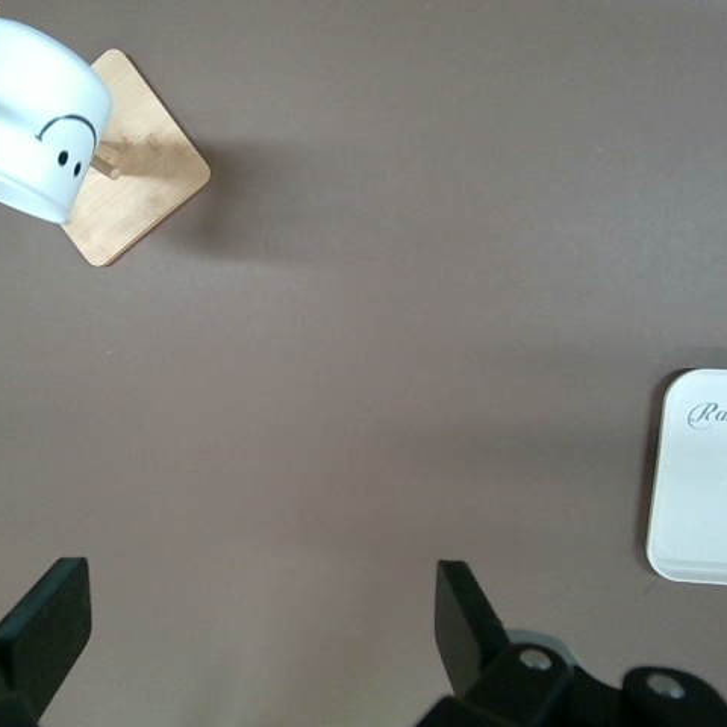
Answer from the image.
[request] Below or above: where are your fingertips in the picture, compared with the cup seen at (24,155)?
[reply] Below.
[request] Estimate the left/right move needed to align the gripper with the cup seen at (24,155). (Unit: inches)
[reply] Left by 5.6 inches.
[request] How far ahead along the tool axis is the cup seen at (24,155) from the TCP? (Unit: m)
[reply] 0.175 metres.
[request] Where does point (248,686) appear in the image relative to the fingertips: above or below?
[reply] Below.
